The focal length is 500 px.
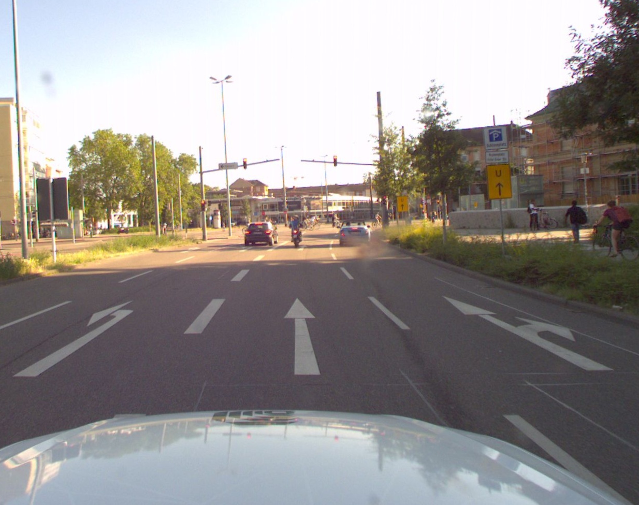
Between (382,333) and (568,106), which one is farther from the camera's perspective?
(568,106)

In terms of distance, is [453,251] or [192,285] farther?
[453,251]

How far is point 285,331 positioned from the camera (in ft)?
23.4

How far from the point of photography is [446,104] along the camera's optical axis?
18953 mm

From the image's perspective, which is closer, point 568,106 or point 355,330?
point 355,330

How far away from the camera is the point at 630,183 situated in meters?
51.9

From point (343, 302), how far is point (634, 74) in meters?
5.42

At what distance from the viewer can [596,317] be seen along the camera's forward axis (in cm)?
817

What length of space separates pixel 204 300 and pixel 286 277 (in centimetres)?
392

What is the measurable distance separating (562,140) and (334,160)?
29.9 metres

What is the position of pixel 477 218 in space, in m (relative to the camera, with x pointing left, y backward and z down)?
(-11.79, -41.08, -2.66)

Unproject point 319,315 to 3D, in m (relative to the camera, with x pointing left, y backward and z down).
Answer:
(0.06, -8.17, 0.98)

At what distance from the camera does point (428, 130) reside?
18971 mm

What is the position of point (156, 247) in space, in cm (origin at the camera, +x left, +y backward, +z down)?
(931, -2728, -25)

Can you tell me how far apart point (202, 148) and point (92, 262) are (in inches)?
842

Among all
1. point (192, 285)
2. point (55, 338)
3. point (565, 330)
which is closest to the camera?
point (55, 338)

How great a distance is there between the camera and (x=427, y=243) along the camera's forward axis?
20.2 metres

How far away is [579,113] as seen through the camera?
27.2 ft

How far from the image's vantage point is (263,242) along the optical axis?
29.6 m

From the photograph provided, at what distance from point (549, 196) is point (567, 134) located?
51.2m

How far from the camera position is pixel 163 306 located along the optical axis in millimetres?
9101

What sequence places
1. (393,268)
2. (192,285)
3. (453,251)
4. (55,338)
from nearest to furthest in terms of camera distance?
(55,338) < (192,285) < (393,268) < (453,251)

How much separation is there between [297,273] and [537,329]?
808 centimetres
